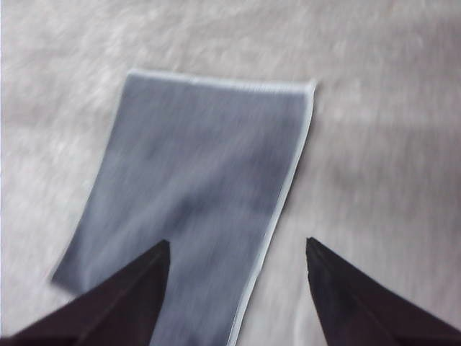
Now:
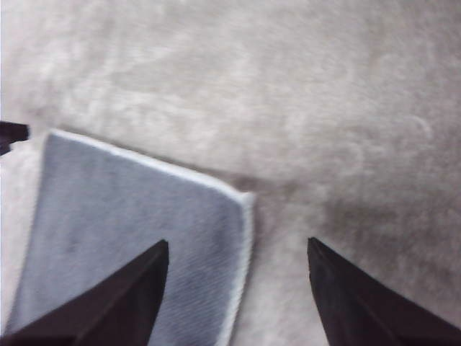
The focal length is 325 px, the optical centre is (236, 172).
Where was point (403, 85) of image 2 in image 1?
[406, 21]
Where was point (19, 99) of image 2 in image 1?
[89, 53]
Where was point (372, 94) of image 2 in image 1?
[388, 27]
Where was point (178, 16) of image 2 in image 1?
out of view
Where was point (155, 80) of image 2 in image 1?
[230, 29]
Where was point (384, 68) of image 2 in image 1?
[395, 12]
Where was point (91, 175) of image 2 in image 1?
[169, 100]
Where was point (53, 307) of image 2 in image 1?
[130, 200]
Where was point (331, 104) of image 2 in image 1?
[363, 34]
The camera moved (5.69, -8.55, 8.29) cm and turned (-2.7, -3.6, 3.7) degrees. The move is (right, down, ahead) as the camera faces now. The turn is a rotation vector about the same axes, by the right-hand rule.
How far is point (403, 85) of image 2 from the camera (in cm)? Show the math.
Same point in image 1: (406, 21)
Lens distortion: small
Without the rotation = (406, 21) rotated by (2.7, 3.6, -3.7) degrees = (426, -16)
Disparity in y = -16 - 85 = -101 px
Pixels from centre = -16 - 172 = -188 px
Depth = (focal length * move down - pixels from centre * move ahead) / disparity = (325 * (-8.55) - (-188) * 8.29) / (-101) = (-2778.75 - (-1558.52)) / (-101) = -1220.23 / (-101) = 12.1 cm
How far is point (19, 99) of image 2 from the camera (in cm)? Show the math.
Same point in image 1: (89, 53)
Lens distortion: small
Without the rotation = (89, 53) rotated by (2.7, 3.6, -3.7) degrees = (103, 48)
Disparity in x = 103 - 19 = 84 px
Pixels from centre = 103 - 236 = -133 px
Depth = (focal length * move right - pixels from centre * move ahead) / disparity = (325 * 5.69 - (-133) * 8.29) / 84 = (1849.25 - (-1102.57)) / 84 = 2951.82 / 84 = 35.1 cm
